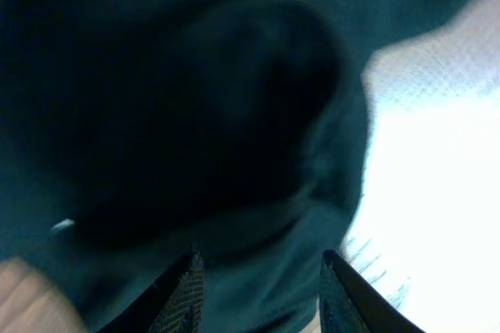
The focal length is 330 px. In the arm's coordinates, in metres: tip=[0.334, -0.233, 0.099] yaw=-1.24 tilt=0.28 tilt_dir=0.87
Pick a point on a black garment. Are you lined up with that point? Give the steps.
Black garment: pixel (164, 126)
Spot straight below the gripper: (277, 174)
Gap right in the picture ≈ -0.069 m
Gap up in the picture ≈ 0.025 m
Picture right, in the arm's axes = (cos(yaw), sin(yaw)) = (cos(-1.24), sin(-1.24)) = (0.325, -0.946)
Picture up, in the arm's axes = (-sin(yaw), cos(yaw)) = (0.946, 0.325)
Move = gap right × picture right + gap up × picture up = -0.069 × (0.325, -0.946) + 0.025 × (0.946, 0.325) = (0.001, 0.073) m
Goal = tip + move = (0.334, -0.233) + (0.001, 0.073) = (0.335, -0.160) m
Distance to move = √(0.001² + 0.073²) = 0.073 m
Lined up (within 0.02 m)? 0.073 ≥ 0.02, so no
